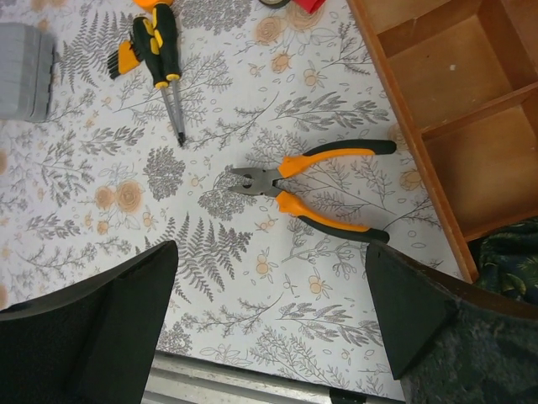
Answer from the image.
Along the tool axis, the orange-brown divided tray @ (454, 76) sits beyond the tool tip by 0.179 m.
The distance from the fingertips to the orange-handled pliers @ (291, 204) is 0.160 m.
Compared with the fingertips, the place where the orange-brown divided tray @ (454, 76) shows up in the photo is higher.
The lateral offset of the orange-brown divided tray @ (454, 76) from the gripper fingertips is 0.153 m to the right.
